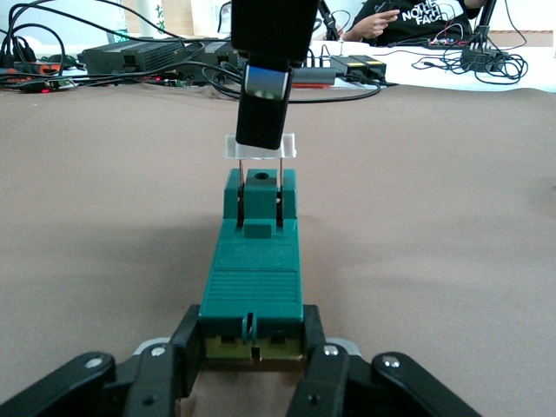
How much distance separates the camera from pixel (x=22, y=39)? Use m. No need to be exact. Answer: 0.67
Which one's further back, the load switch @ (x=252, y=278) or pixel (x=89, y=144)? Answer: pixel (x=89, y=144)
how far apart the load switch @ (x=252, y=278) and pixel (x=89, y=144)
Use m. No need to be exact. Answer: 0.31
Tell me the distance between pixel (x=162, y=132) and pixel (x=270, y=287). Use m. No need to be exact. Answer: 0.32
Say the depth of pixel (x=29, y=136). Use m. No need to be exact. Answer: 0.39
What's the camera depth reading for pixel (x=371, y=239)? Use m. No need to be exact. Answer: 0.23
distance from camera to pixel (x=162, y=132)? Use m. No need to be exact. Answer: 0.40
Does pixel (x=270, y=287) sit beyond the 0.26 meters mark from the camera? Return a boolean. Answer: False
